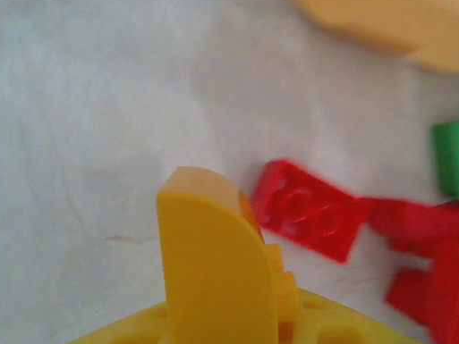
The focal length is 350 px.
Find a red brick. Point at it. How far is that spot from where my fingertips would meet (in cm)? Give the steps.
Where the fingertips would meet: at (234, 313), depth: about 9.3 cm
Red brick: at (310, 213), depth: about 15.6 cm
Forward = object depth - fingertip depth = 15.6 - 9.3 = 6.3 cm
Right of the fingertips: about 3.4 cm
Down from the fingertips: about -2.1 cm
Straight-line distance = sqrt(forward^2 + right^2 + down^2) = sqrt(6.3^2 + 3.4^2 + (-2.1)^2) = 7.5 cm
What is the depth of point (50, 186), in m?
0.146
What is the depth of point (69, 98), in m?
0.148
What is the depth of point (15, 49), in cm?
14.2
